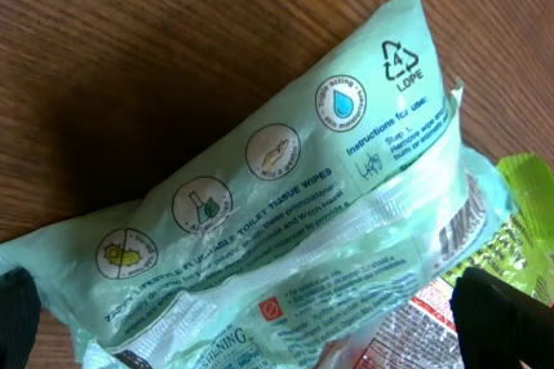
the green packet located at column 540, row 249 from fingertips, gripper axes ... 14 cm to the right, 6 cm down, 8 cm forward
